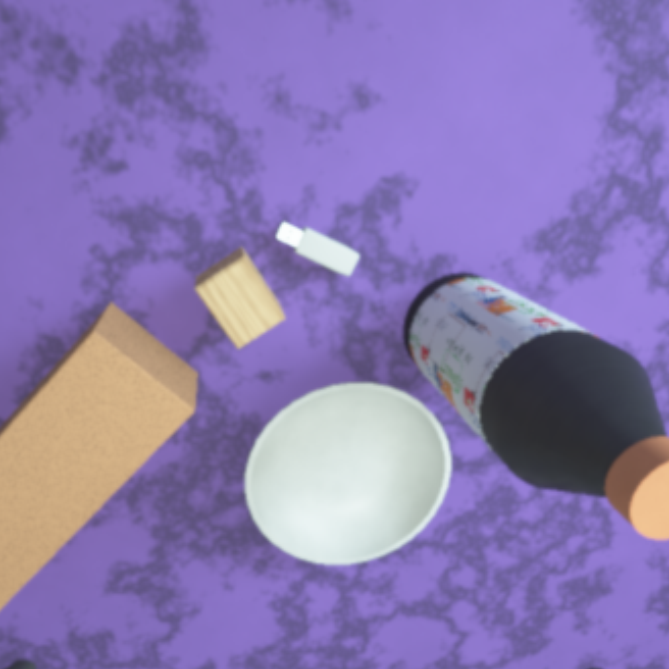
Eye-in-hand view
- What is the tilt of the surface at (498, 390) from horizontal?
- 90°
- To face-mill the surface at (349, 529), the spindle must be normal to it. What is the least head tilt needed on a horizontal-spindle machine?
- 48°
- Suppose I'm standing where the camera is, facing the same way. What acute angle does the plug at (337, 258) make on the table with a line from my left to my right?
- 27°
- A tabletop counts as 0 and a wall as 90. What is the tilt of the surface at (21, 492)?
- 0°
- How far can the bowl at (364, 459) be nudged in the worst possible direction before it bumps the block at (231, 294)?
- 0.04 m
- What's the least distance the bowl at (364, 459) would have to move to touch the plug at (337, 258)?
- 0.06 m
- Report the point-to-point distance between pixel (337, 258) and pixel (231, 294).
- 0.06 m
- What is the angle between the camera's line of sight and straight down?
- 21°
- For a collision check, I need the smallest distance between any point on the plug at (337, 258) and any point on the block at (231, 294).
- 0.02 m
